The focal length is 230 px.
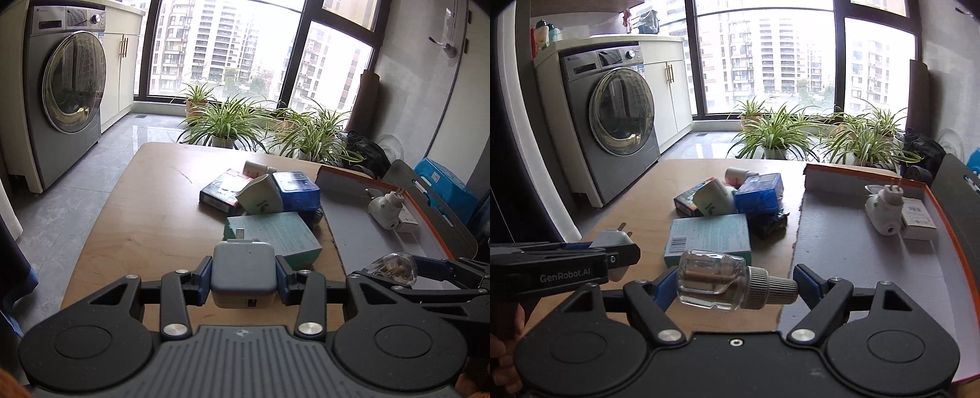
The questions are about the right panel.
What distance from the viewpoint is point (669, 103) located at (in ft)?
4.96

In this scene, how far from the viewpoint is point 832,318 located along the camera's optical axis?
6.3 centimetres

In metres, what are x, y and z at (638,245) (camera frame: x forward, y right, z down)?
(0.312, -0.143, 0.045)

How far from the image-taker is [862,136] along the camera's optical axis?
1.00 meters

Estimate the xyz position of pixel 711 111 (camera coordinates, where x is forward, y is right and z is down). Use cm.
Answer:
(193.6, -23.6, -94.6)

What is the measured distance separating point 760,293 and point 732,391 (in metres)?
0.08

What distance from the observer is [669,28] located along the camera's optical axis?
147.6cm

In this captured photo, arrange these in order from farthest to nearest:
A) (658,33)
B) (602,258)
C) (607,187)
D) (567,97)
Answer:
1. (658,33)
2. (607,187)
3. (567,97)
4. (602,258)

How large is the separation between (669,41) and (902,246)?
6.174 feet

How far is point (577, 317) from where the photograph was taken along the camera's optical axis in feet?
0.18

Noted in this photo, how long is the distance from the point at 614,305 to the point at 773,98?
77.12 inches

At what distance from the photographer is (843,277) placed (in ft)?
0.78

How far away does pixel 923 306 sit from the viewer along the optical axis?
18.0 cm

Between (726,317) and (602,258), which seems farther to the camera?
(726,317)

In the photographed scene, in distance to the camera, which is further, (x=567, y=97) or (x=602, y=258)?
(x=567, y=97)

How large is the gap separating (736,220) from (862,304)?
0.22 metres

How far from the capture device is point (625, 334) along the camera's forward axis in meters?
0.05

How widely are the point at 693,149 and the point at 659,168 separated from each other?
118.8 cm

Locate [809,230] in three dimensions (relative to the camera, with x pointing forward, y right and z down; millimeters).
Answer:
(306, 100, 22)

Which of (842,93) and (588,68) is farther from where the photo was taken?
(842,93)

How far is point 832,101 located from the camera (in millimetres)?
1596

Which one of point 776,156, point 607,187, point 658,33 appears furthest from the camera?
point 658,33

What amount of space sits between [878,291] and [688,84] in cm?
208.6
